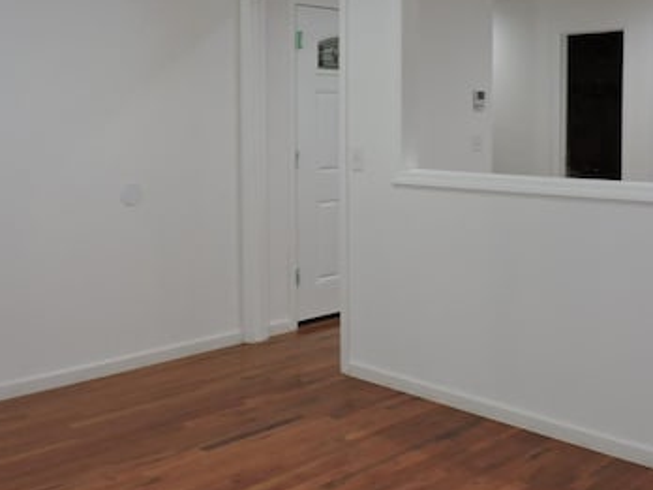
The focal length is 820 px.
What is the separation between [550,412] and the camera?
358 centimetres

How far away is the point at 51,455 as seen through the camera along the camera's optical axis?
3.53 metres

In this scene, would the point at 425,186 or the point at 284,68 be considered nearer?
the point at 425,186

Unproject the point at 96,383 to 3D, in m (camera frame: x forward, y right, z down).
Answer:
(4.42, -1.18, 0.71)

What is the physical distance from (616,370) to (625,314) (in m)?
0.24

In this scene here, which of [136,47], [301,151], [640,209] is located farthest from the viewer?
[301,151]

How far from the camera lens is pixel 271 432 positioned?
3.69 meters

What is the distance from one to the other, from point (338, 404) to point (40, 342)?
1.54 metres

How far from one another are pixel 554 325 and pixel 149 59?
2584mm

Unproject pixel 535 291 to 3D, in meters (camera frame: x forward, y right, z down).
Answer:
(3.58, 0.92, 0.21)

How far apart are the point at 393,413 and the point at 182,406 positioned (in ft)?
3.30

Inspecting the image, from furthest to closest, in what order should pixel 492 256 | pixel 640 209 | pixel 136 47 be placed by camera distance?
pixel 136 47 > pixel 492 256 > pixel 640 209

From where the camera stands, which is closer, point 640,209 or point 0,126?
point 640,209

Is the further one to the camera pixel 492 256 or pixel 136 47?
pixel 136 47

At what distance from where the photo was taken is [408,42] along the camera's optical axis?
3978mm

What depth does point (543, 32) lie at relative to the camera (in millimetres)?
6778

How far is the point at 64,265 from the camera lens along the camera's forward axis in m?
4.33

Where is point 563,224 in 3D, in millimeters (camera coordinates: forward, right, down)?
(3432, 1013, -88)

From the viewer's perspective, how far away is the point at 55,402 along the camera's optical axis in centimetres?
415

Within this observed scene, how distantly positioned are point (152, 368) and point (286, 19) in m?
2.21

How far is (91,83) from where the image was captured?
4307 millimetres

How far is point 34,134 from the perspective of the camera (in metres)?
4.14

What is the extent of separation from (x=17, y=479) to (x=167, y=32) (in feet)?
7.98
